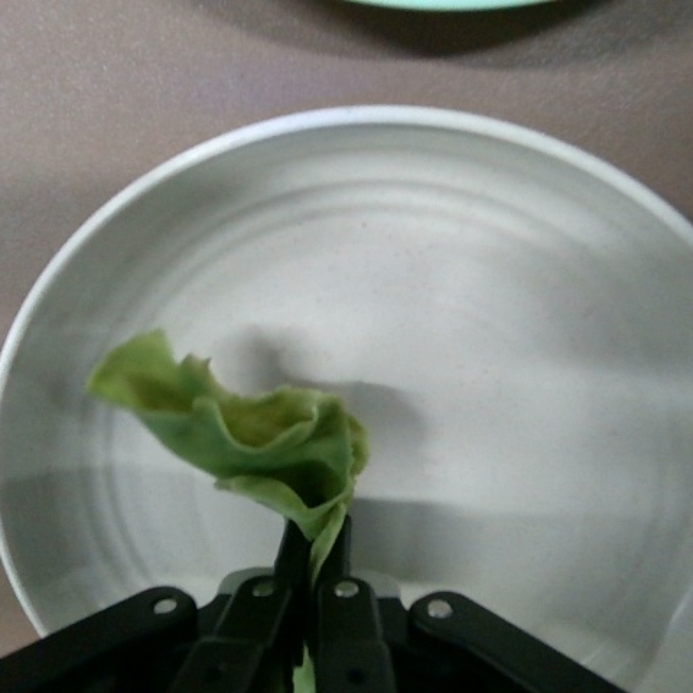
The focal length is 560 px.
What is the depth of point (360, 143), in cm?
12.4
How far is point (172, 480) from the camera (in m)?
0.158
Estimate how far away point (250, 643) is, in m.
0.094
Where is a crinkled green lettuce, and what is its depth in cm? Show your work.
Position in the image: (286, 448)
Endpoints: (142, 334), (347, 507)
Span in the image = √((347 − 142)² + (507 − 334)²) = 268 px
True span ≈ 6.0 cm
Depth = focal length × true span / span in the image = 560 × 6.0 / 268 = 12.5 cm
